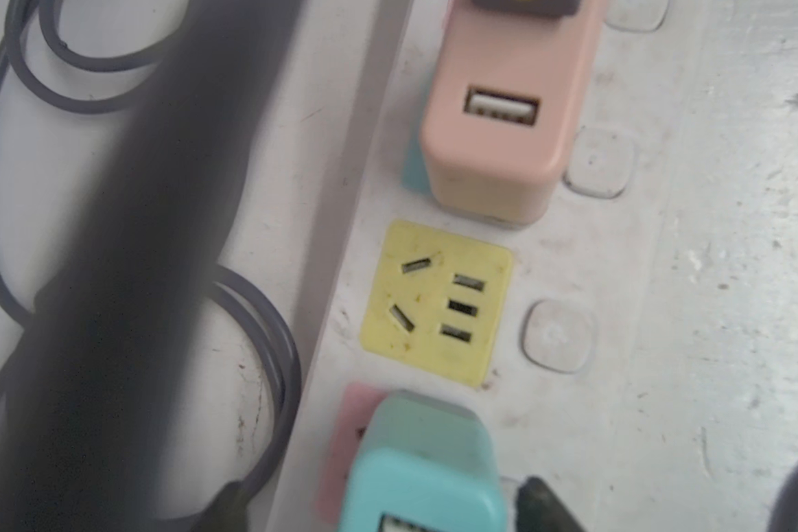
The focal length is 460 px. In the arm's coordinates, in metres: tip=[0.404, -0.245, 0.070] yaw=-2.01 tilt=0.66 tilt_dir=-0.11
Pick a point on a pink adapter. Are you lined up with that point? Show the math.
Pink adapter: pixel (511, 80)
Spot straight below the gripper: (364, 492)
Error right in the picture ~ 0.033 m
Error up in the picture ~ 0.077 m
Picture right, in the arm's axes = (cos(yaw), sin(yaw)) = (cos(-2.01), sin(-2.01)) = (-0.425, -0.905)
Picture up, in the arm's axes = (-sin(yaw), cos(yaw)) = (0.905, -0.425)
Move = error right * picture right + error up * picture up = 0.033 * (-0.425, -0.905) + 0.077 * (0.905, -0.425) = (0.056, -0.063) m
Target = tip + move = (0.404, -0.245) + (0.056, -0.063) = (0.460, -0.308) m
Distance to move = sqrt(0.056**2 + (-0.063)**2) = 0.084 m
Lined up (within 0.02 m)? 0.084 >= 0.02, so no
